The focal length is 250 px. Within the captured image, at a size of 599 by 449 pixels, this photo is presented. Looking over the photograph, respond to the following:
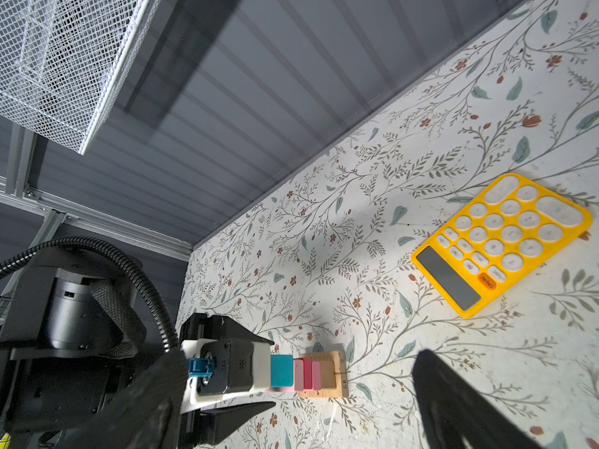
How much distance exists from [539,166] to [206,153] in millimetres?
577

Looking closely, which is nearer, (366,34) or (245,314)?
(366,34)

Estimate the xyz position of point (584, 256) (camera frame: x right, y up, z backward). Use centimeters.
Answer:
(24.8, -2.6, -21.8)

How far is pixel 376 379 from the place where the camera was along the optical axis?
12.08 inches

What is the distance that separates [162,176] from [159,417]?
0.665 m

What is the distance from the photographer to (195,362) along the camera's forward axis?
185mm

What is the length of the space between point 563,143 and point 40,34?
2.109 feet

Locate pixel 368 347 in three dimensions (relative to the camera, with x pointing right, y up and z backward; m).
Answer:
(0.089, -0.149, -0.327)

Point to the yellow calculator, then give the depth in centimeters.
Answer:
(502, 245), 24.9 centimeters

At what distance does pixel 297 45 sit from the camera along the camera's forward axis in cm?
40.1

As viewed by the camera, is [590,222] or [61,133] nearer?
[590,222]

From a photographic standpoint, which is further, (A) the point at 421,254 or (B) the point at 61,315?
(A) the point at 421,254

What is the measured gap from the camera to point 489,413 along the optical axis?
6.3 cm

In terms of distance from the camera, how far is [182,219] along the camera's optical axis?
808 mm

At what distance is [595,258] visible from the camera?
0.214 m

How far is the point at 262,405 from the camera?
0.866 ft

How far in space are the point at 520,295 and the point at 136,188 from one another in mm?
802

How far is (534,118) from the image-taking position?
0.917 feet
